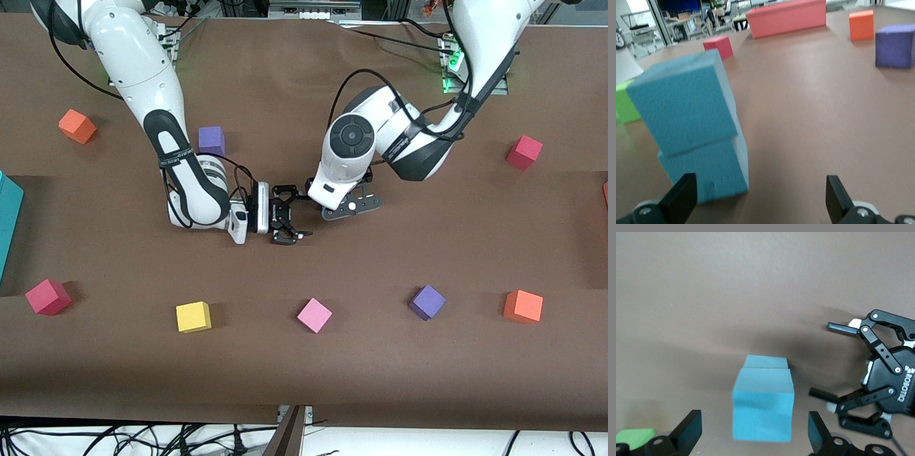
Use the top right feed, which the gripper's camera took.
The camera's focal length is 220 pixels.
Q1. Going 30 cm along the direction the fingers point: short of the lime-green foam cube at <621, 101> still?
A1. Nope.

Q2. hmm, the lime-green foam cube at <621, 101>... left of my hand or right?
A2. Left.

